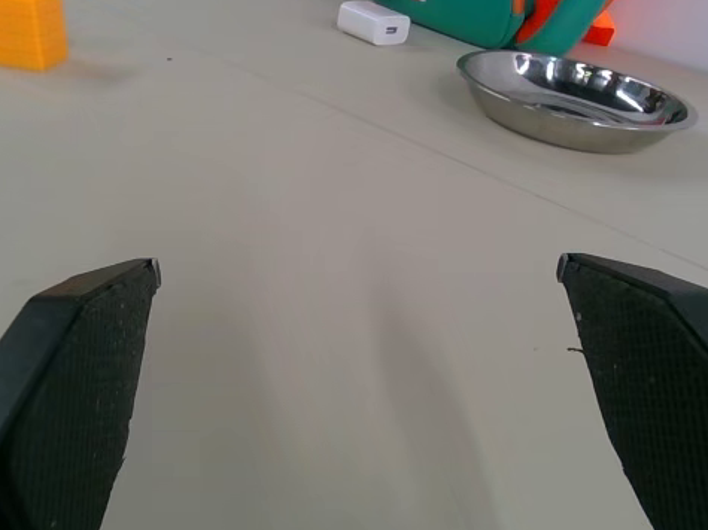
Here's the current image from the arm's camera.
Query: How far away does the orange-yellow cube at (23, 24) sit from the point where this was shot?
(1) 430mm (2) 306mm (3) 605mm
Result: (2) 306mm
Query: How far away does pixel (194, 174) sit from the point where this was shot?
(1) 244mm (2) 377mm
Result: (1) 244mm
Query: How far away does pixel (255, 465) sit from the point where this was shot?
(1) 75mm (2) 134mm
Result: (2) 134mm
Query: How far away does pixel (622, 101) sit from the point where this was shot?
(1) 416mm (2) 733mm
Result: (1) 416mm
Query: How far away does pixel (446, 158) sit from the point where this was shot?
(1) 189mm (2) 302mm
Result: (2) 302mm
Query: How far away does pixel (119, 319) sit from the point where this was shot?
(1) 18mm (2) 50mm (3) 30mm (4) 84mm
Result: (4) 84mm
